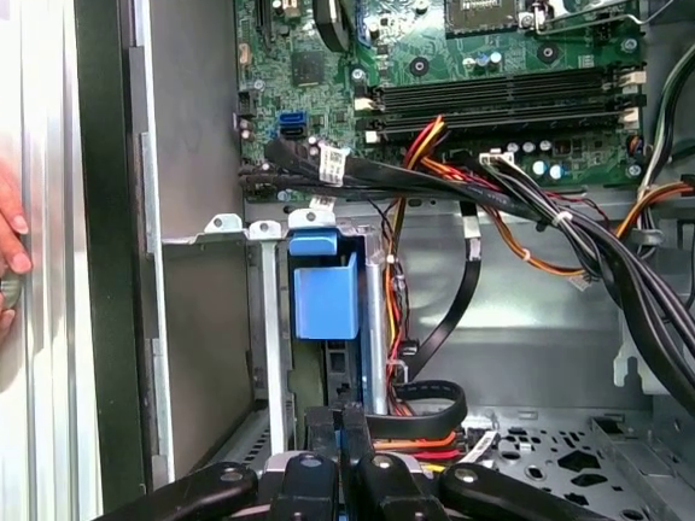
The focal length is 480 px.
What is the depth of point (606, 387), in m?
0.298
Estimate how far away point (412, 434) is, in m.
0.177
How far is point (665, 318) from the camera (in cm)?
20.1
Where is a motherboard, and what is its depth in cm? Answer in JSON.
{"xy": [366, 40], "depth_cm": 30.0}
